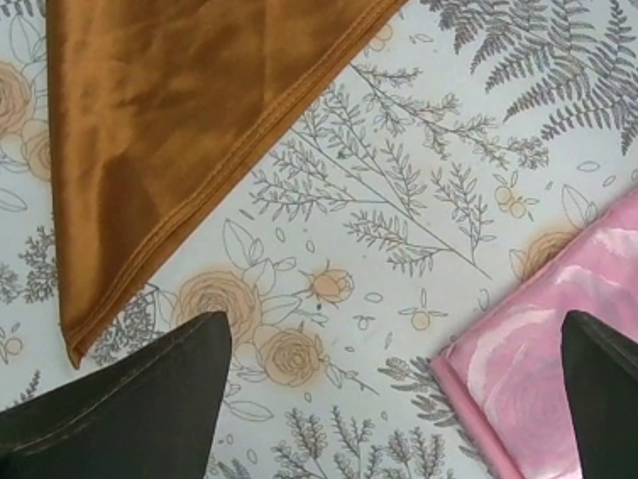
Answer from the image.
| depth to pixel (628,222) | 31.5 cm |
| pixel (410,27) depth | 34.4 cm |
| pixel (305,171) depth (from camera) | 33.2 cm |
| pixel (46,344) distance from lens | 31.9 cm |
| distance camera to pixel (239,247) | 32.6 cm |
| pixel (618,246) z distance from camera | 31.4 cm |
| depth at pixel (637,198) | 31.8 cm |
